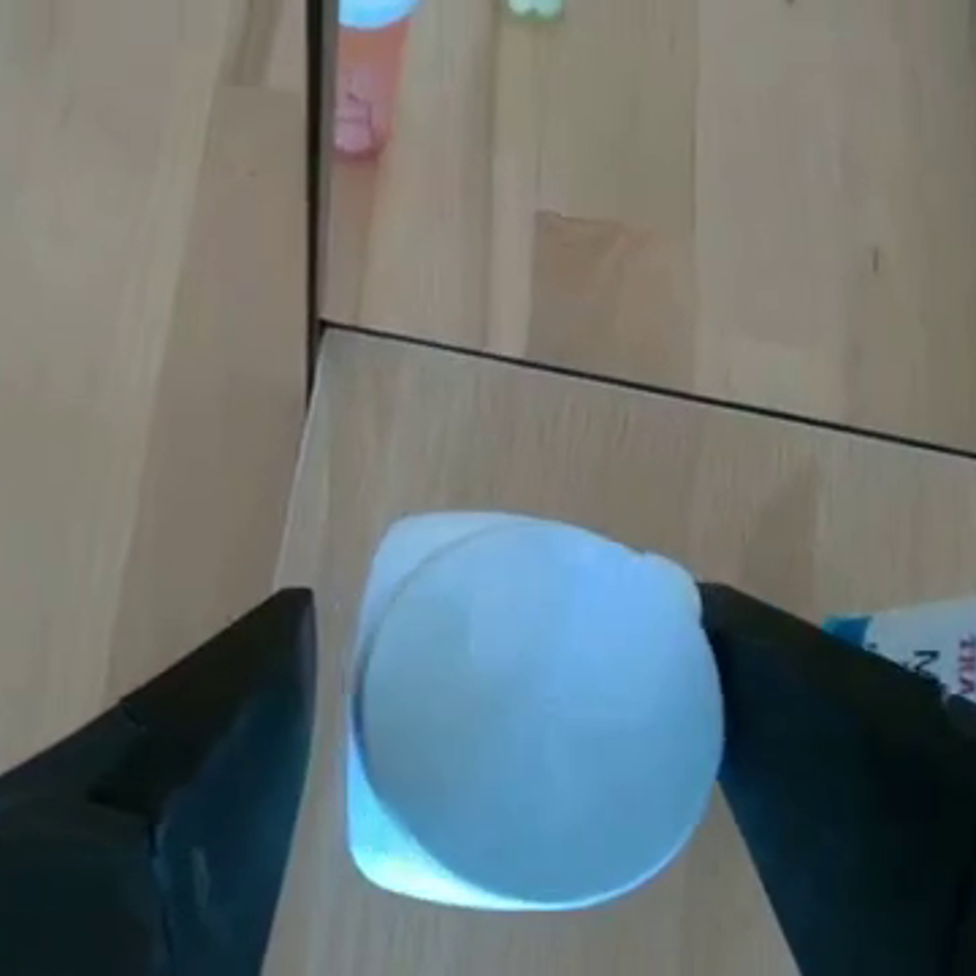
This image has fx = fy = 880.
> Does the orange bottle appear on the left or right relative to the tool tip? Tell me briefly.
Left, I think.
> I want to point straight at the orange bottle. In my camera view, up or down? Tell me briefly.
That's a move up.
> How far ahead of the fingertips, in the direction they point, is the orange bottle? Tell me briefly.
Around 6.4 inches to go.
